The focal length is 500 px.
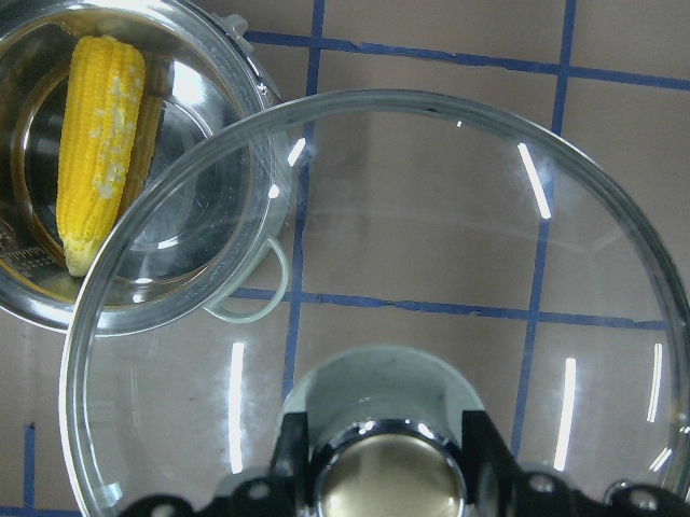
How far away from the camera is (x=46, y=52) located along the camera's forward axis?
364mm

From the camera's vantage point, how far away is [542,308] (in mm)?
500

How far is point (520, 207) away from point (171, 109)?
33.8 centimetres

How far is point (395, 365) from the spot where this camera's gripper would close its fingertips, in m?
0.02

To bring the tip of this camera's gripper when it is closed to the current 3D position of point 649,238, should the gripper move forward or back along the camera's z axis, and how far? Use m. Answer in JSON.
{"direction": "forward", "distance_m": 0.024}

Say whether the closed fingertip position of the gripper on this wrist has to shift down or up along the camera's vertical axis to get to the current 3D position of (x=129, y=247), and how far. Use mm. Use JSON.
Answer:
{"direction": "up", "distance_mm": 63}

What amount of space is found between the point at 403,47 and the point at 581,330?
330 mm

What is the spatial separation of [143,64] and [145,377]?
25.1 centimetres

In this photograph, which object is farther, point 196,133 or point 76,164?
point 196,133

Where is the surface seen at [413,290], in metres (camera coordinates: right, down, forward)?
(0.061, 0.035, 0.492)

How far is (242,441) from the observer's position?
0.45 m

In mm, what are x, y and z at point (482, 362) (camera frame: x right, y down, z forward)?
(132, 108, 503)

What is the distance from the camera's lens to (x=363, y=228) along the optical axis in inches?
19.05

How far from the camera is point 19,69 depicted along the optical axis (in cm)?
36.3

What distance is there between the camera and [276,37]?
0.46 m

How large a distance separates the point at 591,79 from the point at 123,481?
54.7 centimetres

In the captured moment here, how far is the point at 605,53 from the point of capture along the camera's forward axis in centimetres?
47.7

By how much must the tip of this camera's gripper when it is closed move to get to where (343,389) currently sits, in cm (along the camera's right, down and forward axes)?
(-1.3, -1.7, -0.1)

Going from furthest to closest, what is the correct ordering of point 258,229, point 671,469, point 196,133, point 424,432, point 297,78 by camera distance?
point 297,78 → point 196,133 → point 258,229 → point 671,469 → point 424,432

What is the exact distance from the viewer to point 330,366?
165 mm

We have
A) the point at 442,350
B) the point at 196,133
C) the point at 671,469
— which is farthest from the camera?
the point at 442,350

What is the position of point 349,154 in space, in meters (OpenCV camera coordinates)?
(-0.002, -0.096, 0.475)

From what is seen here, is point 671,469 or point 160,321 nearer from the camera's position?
point 671,469

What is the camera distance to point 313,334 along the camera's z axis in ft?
1.61

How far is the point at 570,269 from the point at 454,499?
0.41 meters

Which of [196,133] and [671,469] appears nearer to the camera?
[671,469]

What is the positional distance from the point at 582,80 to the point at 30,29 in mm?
465
